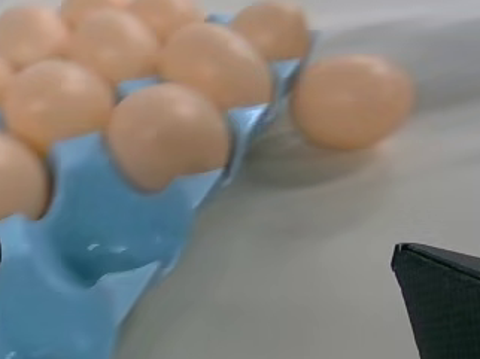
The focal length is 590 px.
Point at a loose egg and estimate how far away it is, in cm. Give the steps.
Position in the image: (351, 100)
Endpoints: (291, 102), (413, 102)
Size in pixels = 413 - 291 = 122 px
Physical size ~ 4.9 cm
Depth = focal length * physical size / size in pixels = 590 * 4.9 / 122 = 23.7 cm
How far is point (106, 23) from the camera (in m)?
0.248
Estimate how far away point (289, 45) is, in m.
0.259
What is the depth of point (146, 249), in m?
0.202
